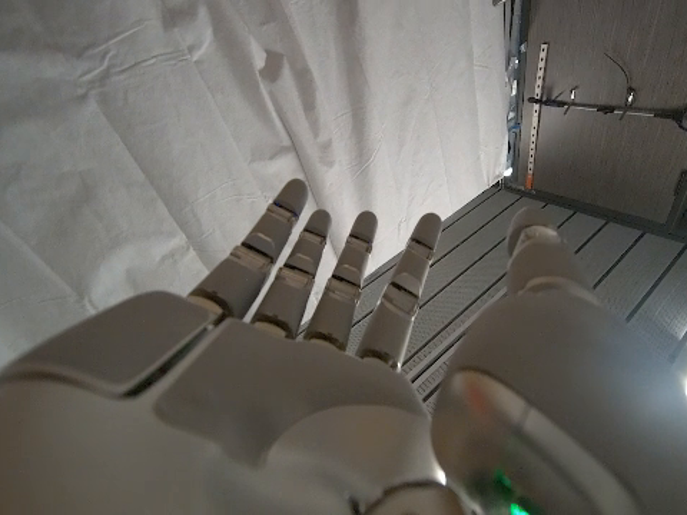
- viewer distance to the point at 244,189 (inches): 30
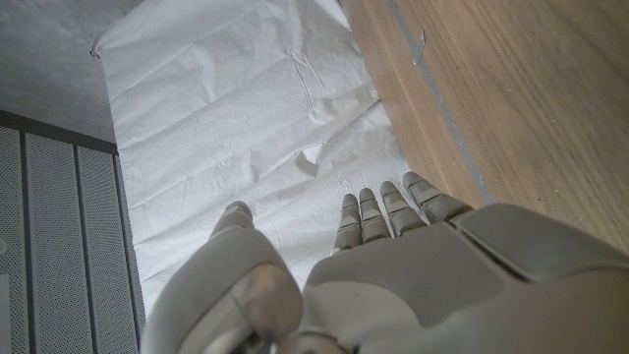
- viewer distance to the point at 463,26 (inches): 8
